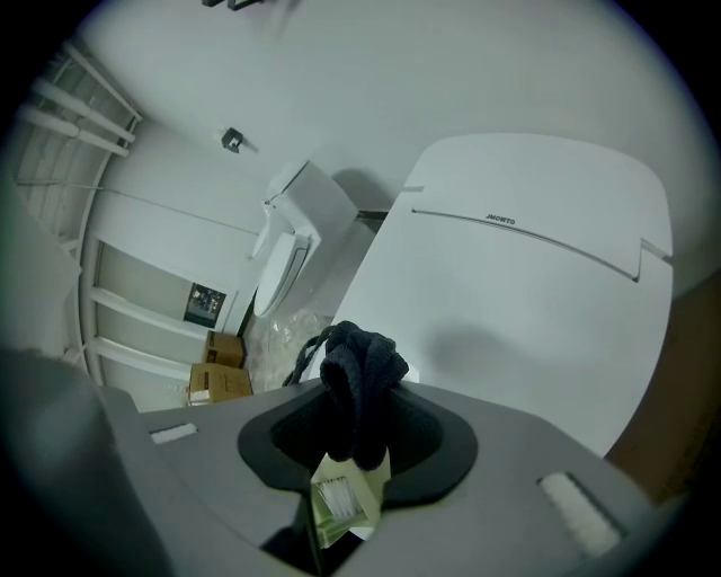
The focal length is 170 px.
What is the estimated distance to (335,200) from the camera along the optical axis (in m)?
0.625

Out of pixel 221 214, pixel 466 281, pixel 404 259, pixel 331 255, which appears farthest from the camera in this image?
pixel 221 214

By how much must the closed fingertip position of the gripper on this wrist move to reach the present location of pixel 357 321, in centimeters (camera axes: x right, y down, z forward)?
(0.4, -0.9, 15.0)

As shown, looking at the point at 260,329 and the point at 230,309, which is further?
the point at 230,309

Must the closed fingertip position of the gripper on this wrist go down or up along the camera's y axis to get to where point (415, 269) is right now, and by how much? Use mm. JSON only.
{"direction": "up", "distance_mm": 84}

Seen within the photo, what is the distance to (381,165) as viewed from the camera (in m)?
0.572

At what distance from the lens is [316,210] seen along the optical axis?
0.602 meters

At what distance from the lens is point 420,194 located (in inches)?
9.66

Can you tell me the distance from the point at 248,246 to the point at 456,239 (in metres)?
2.481

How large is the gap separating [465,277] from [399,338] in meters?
0.105

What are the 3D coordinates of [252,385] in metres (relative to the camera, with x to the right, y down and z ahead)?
(-1.223, 1.065, 1.615)

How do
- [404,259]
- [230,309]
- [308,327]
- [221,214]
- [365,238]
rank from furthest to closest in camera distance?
[230,309]
[221,214]
[308,327]
[365,238]
[404,259]

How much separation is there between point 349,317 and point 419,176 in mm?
276

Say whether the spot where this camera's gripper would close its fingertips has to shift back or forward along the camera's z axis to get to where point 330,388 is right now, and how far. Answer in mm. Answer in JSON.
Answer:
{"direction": "back", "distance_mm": 22}

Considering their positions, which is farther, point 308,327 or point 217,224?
point 217,224

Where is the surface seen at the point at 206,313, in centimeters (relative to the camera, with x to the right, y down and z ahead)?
(-229.5, 31.0, 202.9)

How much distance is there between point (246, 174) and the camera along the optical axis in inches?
61.92

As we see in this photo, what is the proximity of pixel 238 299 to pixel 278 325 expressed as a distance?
45.87 inches

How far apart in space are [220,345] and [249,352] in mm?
410

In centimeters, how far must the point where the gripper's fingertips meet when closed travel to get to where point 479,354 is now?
12.5

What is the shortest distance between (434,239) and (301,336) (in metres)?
1.262

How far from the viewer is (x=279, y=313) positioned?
73.3cm

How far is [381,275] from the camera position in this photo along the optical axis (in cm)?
25.3

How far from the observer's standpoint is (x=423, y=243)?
0.219 m

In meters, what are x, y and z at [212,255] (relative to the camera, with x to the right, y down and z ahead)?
(-1.913, -0.493, 1.770)

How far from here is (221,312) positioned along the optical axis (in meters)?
2.107

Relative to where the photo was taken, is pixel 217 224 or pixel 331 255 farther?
pixel 217 224
